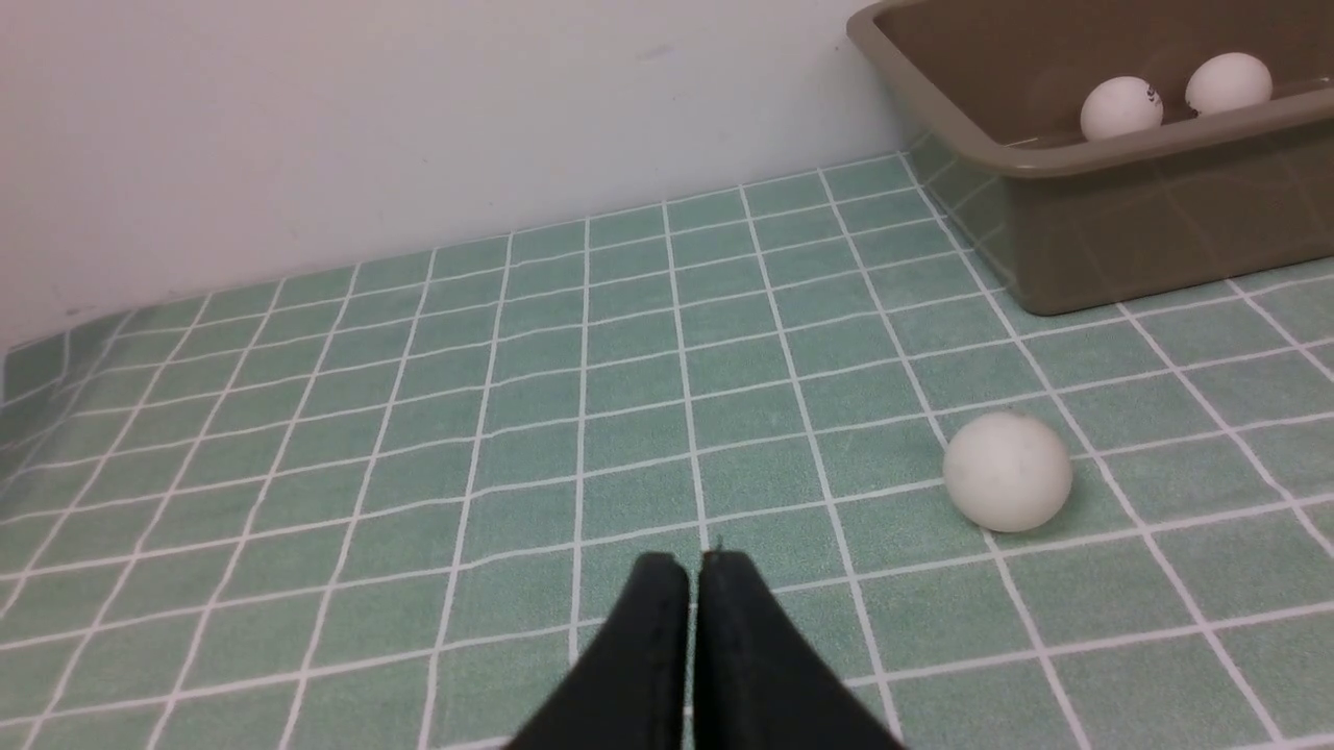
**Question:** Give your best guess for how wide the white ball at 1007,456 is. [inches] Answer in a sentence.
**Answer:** The breadth of the white ball at 1007,456 is about 1.5 in.

